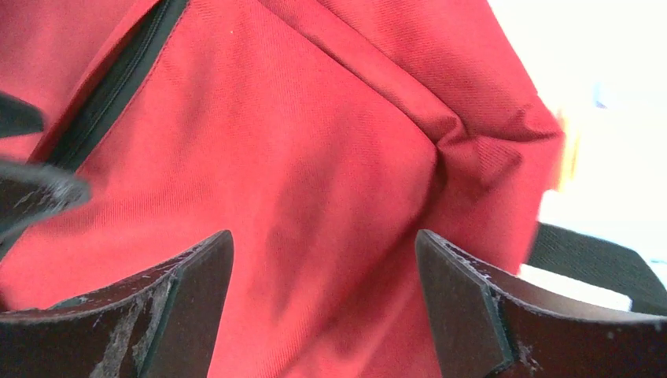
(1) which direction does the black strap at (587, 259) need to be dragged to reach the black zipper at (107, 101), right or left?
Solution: left
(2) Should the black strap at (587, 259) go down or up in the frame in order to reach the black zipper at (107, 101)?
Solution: up
